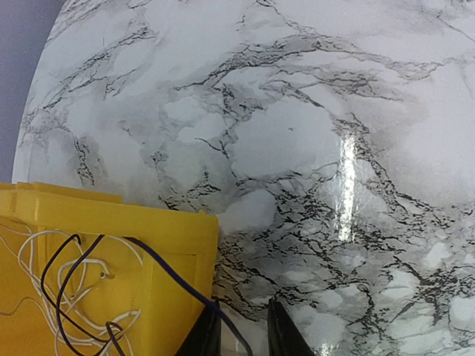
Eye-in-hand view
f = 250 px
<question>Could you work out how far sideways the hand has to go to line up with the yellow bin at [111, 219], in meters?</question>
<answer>Roughly 0.042 meters left.</answer>
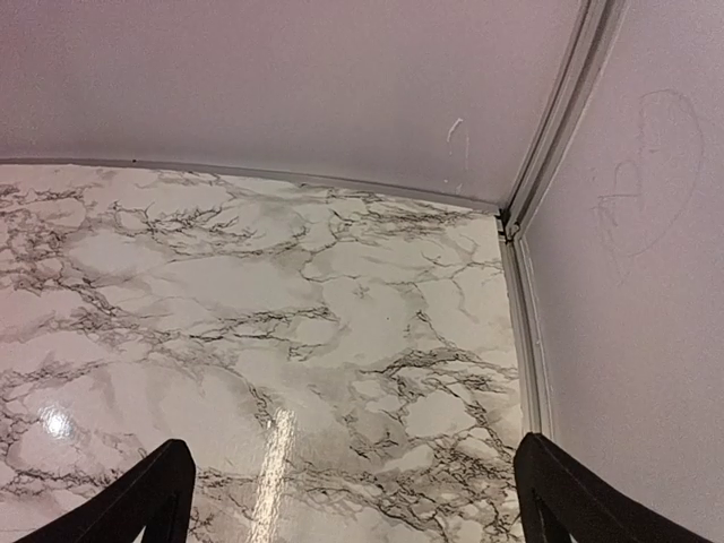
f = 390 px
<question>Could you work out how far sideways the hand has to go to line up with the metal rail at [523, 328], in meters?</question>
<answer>Roughly 0.170 meters right.</answer>
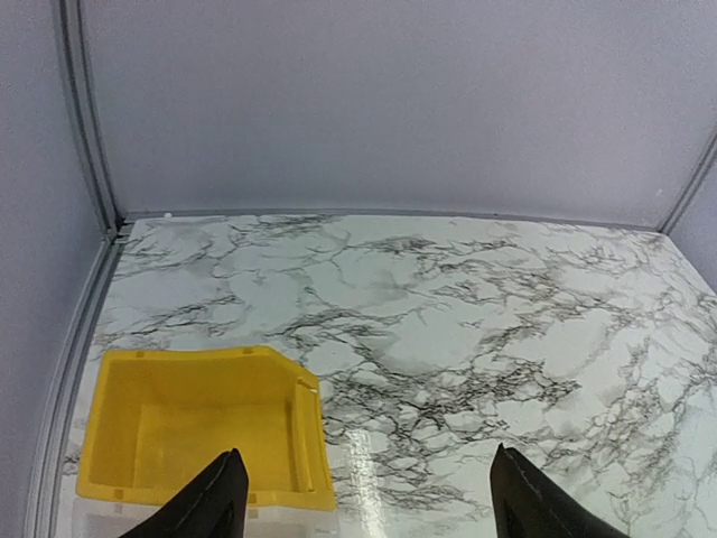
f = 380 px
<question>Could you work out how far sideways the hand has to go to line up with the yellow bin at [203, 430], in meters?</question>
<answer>Roughly 0.144 meters left.</answer>
